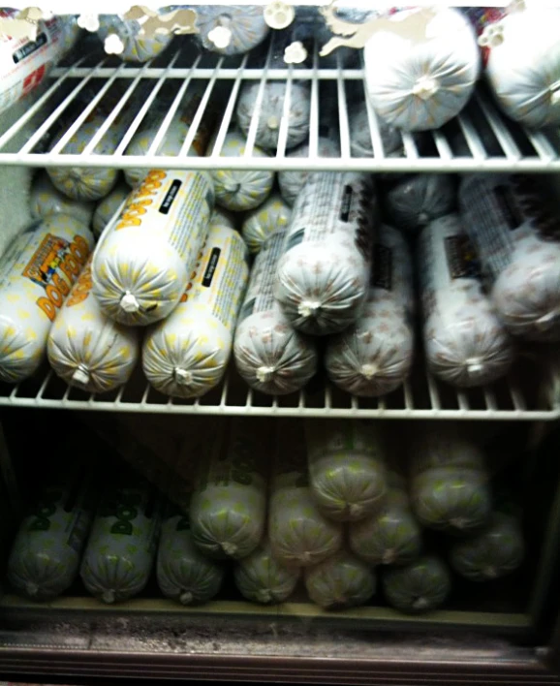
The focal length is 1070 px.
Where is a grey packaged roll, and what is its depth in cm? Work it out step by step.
Pixel: (459, 309)
Edge pixels: (436, 220), (477, 385)
Apparent size = sqrt((477 - 436)**2 + (385 - 220)**2) = 170 px
Real size ~ 17.6 cm
Distance = focal length * real size / apparent size = 1070 * 17.6 / 170 = 110.8 cm
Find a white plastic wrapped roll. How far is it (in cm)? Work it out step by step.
Pixel: (201, 321)
Edge pixels: (170, 394), (237, 233)
Apparent size = sqrt((237 - 170)**2 + (394 - 233)**2) = 174 px
Real size ~ 18.4 cm
Distance = focal length * real size / apparent size = 1070 * 18.4 / 174 = 113.1 cm
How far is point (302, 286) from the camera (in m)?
1.07
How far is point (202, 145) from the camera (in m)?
1.29
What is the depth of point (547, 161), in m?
0.99
